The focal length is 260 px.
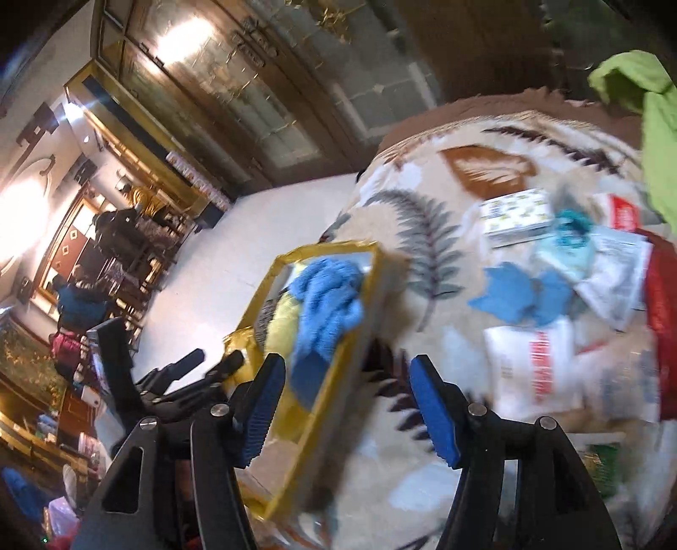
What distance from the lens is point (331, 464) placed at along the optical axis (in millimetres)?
204

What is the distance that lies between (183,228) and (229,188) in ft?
4.025

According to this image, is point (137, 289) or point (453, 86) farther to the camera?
point (137, 289)

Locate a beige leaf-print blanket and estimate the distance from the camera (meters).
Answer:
(423,220), 0.295 meters

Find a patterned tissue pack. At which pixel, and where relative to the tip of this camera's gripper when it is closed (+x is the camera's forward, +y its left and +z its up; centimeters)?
[516, 216], offset (6.5, -15.6, 10.5)

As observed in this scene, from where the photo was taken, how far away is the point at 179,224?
293.9cm

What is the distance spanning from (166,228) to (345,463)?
3618mm

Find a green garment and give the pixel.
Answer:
(652, 127)

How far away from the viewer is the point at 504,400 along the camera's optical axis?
6.35 inches

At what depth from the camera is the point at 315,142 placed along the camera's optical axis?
127.7 cm

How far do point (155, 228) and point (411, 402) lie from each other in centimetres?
349.8

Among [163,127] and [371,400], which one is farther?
[163,127]

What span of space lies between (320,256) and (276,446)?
0.230m

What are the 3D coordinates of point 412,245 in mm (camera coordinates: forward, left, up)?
(287, -76, 52)

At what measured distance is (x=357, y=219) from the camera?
365 millimetres

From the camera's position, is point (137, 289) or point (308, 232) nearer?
point (308, 232)

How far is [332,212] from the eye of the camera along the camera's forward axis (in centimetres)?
124.2

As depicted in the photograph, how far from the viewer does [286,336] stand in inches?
9.58

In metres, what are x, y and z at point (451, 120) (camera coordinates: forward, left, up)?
(0.362, -0.188, 0.303)

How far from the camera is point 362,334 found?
233 mm
